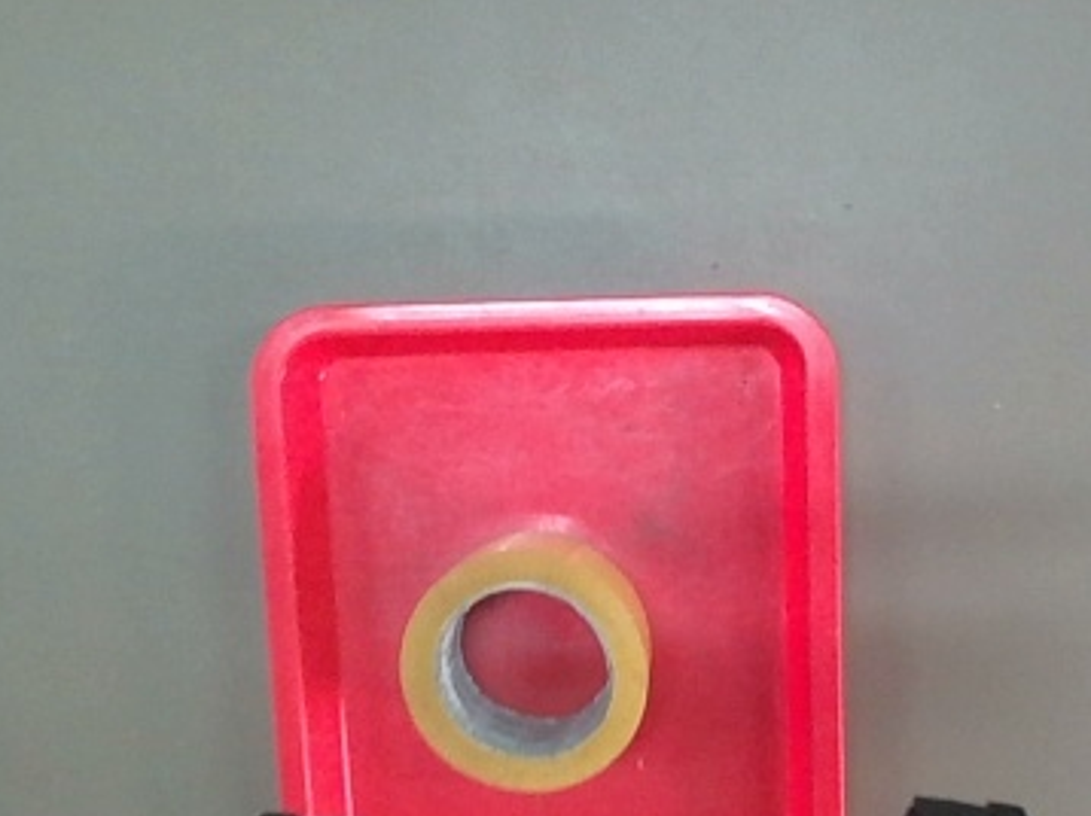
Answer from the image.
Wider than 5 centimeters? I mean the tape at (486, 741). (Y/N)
Y.
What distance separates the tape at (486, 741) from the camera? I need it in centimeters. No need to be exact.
53 centimeters.
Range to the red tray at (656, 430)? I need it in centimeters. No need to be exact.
56 centimeters.
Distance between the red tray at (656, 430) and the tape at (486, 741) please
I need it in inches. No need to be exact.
6 inches.
